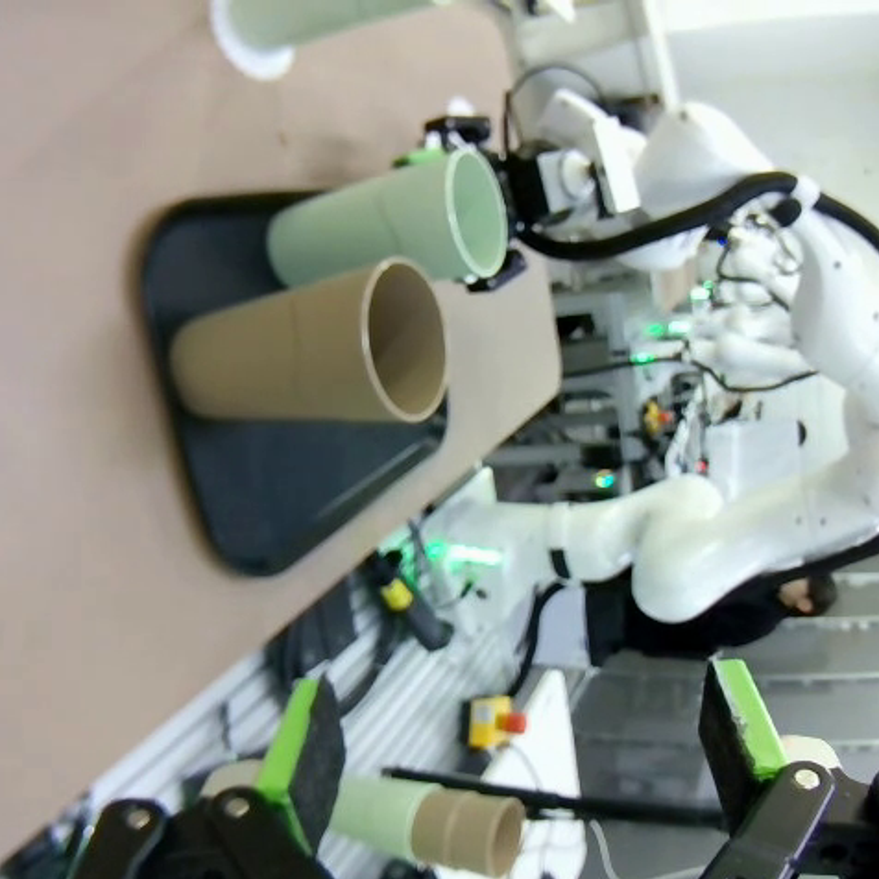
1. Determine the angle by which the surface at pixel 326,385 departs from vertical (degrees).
5
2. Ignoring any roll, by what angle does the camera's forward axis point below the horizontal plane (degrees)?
29
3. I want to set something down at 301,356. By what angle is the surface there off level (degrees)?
85
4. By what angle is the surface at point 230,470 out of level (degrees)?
1
